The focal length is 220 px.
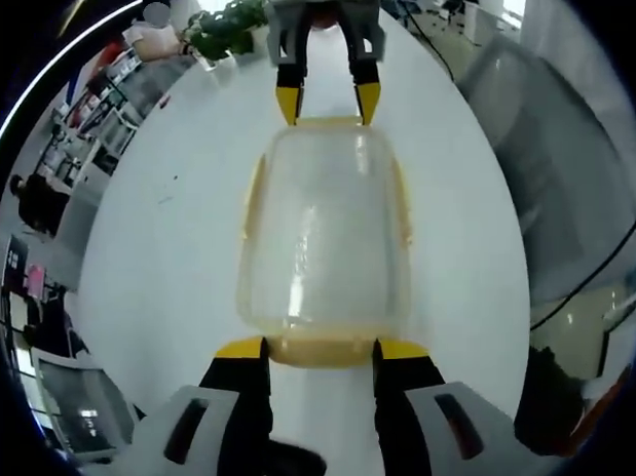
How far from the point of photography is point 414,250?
22.6 cm

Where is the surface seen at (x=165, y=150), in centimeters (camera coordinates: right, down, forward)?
(-41.7, -23.9, 45.5)

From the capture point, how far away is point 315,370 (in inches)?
8.07

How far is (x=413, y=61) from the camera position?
36.3 centimetres

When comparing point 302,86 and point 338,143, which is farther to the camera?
point 338,143

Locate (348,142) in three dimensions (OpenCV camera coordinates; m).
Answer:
(0.029, -0.090, 0.189)

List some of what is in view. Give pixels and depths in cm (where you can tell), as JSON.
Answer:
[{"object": "white desk", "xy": [161, 267], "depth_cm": 31.0}, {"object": "clear container", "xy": [324, 236]}]

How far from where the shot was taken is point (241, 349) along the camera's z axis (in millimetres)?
90

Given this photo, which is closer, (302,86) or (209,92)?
(302,86)

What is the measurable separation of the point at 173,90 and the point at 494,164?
1.28 m

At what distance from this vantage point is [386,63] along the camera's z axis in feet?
1.23

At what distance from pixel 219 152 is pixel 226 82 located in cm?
37.6

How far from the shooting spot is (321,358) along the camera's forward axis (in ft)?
0.36

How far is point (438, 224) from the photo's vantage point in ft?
0.75

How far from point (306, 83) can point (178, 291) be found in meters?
0.48

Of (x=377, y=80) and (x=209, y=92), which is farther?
(x=209, y=92)

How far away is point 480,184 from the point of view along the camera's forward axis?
0.23 m

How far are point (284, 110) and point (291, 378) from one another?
27.5 centimetres
